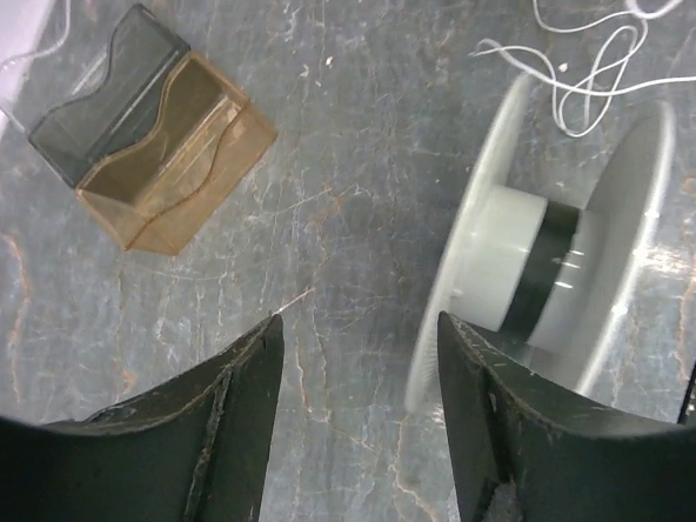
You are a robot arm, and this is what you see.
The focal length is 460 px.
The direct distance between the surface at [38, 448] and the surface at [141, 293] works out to 44 centimetres.
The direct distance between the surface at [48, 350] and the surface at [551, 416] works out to 52 centimetres.
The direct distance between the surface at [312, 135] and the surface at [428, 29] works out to 14 centimetres.
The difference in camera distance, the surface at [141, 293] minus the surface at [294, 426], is 6 centimetres.
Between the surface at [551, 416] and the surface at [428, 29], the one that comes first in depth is the surface at [551, 416].
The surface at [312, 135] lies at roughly 42 centimetres from the camera.
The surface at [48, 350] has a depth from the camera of 47 centimetres.
